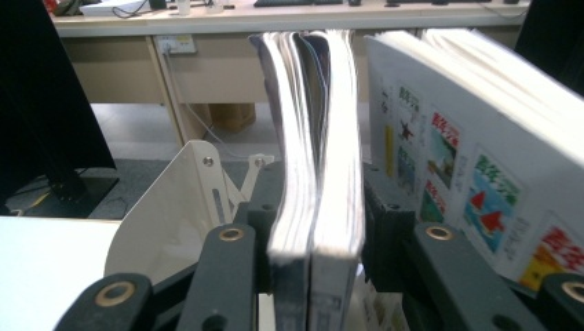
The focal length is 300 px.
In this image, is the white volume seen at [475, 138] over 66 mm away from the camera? Yes
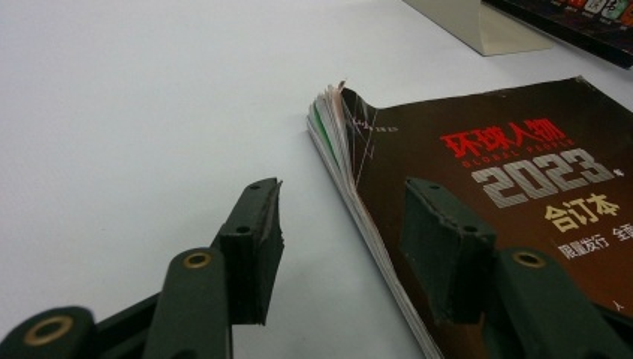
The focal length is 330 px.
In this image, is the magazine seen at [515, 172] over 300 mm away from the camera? No
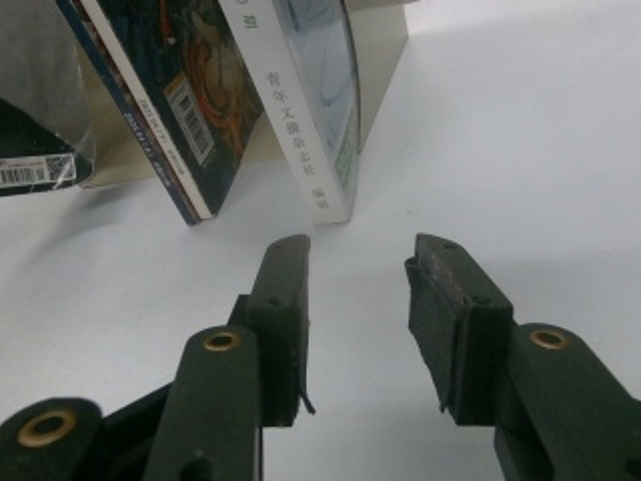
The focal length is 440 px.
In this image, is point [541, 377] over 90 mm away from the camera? No
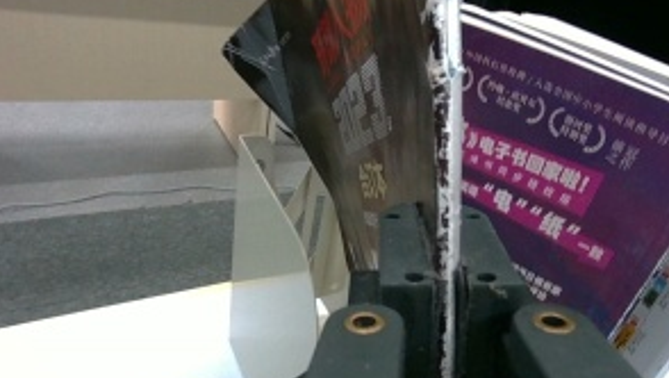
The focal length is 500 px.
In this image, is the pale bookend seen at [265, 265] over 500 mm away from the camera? No
